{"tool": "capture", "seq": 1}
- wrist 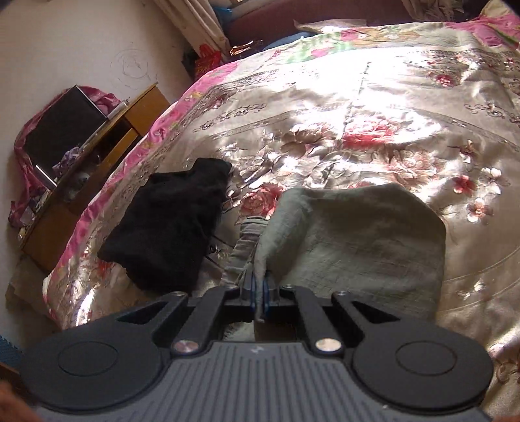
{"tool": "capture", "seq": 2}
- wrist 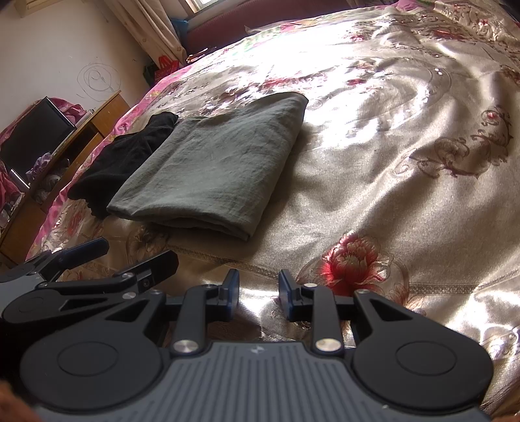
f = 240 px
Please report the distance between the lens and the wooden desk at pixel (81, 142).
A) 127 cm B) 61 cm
A) 127 cm
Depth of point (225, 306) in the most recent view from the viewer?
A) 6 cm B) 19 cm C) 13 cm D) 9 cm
D) 9 cm
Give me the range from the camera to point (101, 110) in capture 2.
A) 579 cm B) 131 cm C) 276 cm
B) 131 cm
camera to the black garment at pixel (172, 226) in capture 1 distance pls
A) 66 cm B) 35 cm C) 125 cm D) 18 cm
B) 35 cm
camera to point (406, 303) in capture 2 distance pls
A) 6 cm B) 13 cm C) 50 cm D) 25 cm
B) 13 cm
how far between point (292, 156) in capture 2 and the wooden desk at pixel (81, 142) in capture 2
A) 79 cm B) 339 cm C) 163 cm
C) 163 cm
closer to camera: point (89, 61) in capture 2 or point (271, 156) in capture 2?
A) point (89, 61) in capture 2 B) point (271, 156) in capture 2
B) point (271, 156) in capture 2
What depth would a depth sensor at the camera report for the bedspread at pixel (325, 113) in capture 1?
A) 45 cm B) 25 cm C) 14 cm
A) 45 cm
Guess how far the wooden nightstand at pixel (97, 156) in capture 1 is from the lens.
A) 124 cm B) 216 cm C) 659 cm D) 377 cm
A) 124 cm
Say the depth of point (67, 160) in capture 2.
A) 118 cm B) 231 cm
A) 118 cm
